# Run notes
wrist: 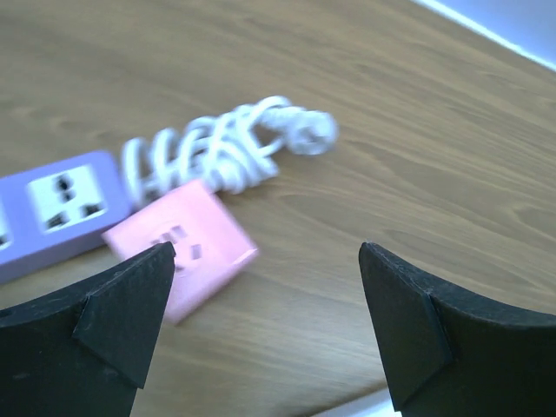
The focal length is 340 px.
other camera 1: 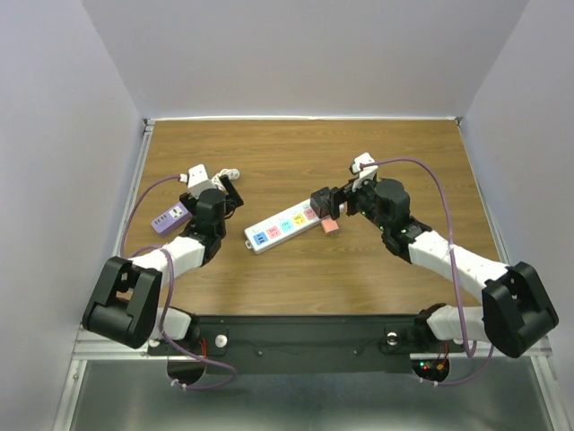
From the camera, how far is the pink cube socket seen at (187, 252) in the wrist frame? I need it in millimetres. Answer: Around 179 millimetres
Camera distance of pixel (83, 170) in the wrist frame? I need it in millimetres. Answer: Around 201 millimetres
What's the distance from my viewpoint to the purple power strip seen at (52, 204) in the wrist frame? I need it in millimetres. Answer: Around 191 millimetres
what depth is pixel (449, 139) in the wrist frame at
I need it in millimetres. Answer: Around 345 millimetres
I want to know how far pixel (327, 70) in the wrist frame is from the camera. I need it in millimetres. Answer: Around 330 millimetres
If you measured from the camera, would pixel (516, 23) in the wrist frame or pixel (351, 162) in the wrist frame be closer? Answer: Pixel (351, 162) in the wrist frame
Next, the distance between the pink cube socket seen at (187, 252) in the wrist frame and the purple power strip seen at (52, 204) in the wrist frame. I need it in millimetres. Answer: Around 85 millimetres
